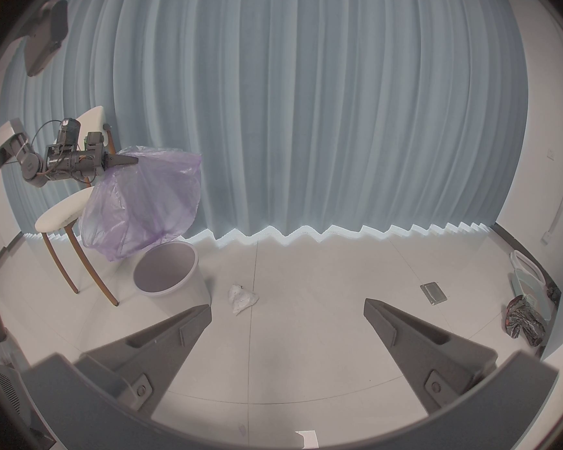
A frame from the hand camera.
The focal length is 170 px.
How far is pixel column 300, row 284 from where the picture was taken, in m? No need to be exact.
Around 0.67 meters
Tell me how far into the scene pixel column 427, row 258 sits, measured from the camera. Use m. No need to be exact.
Around 0.73 meters
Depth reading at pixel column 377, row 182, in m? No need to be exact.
Around 0.76 meters
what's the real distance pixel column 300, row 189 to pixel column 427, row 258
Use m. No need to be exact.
Around 0.81 meters
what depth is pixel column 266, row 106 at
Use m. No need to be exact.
Around 0.60 meters
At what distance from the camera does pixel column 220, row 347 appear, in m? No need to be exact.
Around 0.45 meters
